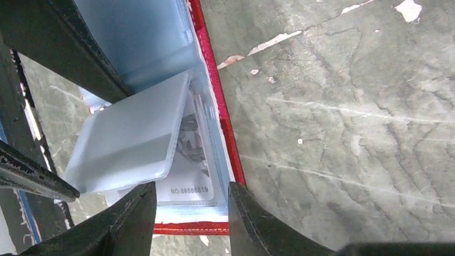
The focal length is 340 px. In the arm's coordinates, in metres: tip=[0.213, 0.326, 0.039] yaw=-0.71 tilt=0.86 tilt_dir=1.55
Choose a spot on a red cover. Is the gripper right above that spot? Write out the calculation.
Red cover: pixel (195, 228)
Where the gripper would land: (217, 175)
Offset right in the image: about -0.018 m
Offset up in the image: about -0.038 m
Image right, in the arm's axes = (cos(yaw), sin(yaw)) = (cos(-0.71), sin(-0.71)) = (0.758, -0.652)
Image up, in the arm's axes = (-sin(yaw), cos(yaw)) = (0.652, 0.758)
Move = offset right * image right + offset up * image up = -0.018 * (0.758, -0.652) + (-0.038) * (0.652, 0.758) = (-0.038, -0.017) m
Target = tip + move = (0.213, 0.326) + (-0.038, -0.017) = (0.175, 0.309) m
Distance to move = sqrt((-0.038)^2 + (-0.017)^2) = 0.042 m
Lined up (within 0.02 m)? 0.042 >= 0.02, so no
